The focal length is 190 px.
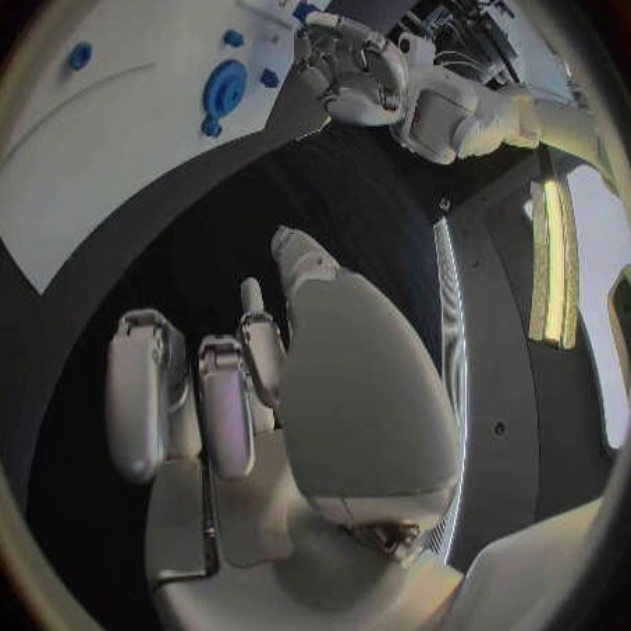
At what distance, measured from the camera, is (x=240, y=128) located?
9.19 inches

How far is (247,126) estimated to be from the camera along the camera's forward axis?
24.4cm

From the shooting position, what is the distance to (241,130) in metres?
0.240

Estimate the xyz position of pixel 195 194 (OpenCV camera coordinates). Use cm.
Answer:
(-20.7, -17.2, 26.2)

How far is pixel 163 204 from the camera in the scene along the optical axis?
0.197 meters

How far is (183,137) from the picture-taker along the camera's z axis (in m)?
0.146

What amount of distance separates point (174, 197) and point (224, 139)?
4.15 inches

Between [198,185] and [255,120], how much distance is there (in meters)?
0.137

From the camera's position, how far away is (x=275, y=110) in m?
0.284

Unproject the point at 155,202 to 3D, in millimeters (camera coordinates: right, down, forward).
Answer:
(-214, -124, 178)

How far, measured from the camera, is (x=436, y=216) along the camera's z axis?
228.6 centimetres

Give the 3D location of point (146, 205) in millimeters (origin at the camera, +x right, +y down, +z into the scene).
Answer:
(-214, -115, 164)

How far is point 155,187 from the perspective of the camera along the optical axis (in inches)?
6.35

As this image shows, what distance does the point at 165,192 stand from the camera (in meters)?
0.186
